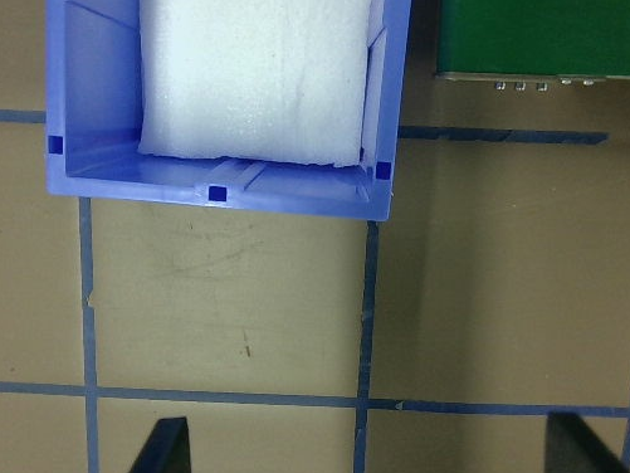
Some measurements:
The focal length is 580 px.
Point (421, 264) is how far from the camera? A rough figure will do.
49 centimeters

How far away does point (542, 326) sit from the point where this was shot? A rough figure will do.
50 centimeters

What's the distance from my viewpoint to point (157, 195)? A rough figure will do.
34 centimeters

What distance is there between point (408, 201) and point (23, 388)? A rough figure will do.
37 centimeters

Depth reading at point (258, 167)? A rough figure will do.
42 centimeters

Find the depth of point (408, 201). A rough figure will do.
48 centimeters

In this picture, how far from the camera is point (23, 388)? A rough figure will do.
52 centimeters

